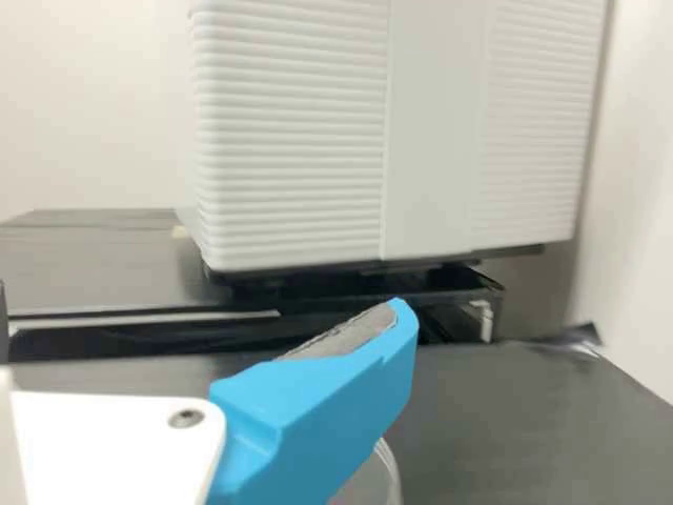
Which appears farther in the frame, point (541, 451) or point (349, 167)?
point (349, 167)

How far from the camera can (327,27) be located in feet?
0.989

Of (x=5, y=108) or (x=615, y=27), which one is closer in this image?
(x=615, y=27)

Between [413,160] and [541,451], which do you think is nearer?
[541,451]

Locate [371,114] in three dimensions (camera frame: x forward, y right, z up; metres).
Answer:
(0.325, 0.024, 0.094)

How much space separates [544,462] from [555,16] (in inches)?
12.48

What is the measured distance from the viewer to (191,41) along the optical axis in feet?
0.956

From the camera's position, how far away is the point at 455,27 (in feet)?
1.072

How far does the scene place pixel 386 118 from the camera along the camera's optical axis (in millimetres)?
329

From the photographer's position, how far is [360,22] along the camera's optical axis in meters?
0.307

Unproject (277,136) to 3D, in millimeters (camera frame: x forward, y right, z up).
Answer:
(311, -39, 76)

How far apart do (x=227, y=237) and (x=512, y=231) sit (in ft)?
0.778

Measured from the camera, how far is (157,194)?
1046 mm

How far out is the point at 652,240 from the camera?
1.226 ft

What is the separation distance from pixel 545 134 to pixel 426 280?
163mm

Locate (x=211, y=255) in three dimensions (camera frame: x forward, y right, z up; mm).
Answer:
(320, -84, -2)

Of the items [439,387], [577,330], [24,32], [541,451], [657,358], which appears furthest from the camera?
[24,32]

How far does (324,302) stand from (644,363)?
10.50 inches

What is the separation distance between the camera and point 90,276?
466mm

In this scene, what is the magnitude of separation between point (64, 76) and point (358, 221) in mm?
901

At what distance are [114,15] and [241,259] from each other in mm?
875

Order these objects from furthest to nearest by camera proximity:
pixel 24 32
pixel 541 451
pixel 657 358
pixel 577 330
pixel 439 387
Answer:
pixel 24 32, pixel 657 358, pixel 577 330, pixel 439 387, pixel 541 451

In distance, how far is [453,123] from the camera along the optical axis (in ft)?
1.138
